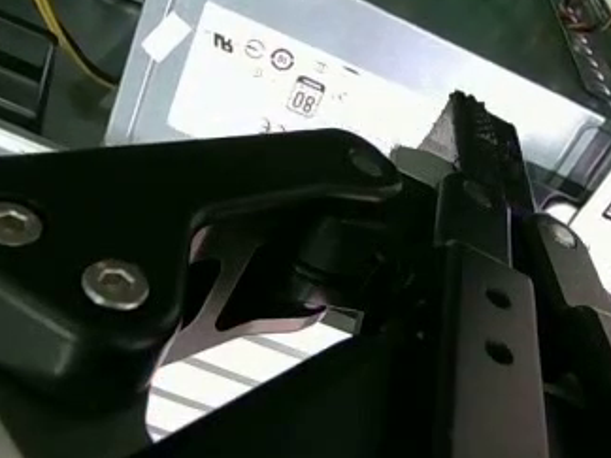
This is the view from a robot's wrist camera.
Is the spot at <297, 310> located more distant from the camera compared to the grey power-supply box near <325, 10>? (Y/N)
N

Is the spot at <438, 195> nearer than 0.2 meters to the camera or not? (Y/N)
Y

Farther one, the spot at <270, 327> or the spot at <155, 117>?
the spot at <155, 117>

